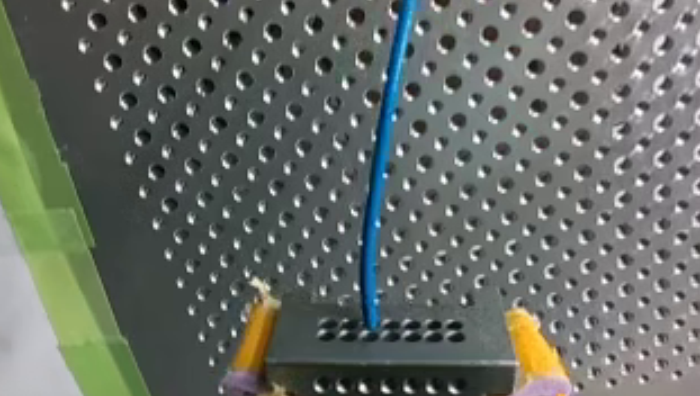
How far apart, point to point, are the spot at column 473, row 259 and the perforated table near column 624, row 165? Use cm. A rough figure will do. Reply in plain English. Around 9 centimetres.
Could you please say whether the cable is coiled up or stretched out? Stretched out.
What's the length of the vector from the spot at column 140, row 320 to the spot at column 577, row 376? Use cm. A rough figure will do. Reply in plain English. I get 27 centimetres.
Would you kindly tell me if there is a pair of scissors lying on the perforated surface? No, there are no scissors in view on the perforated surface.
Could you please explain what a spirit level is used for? A spirit level is used to check whether a surface is perfectly horizontal or vertical.
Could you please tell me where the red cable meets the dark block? The cable is blue, not red.
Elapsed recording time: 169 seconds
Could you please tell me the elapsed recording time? The elapsed recording time is 169 seconds.
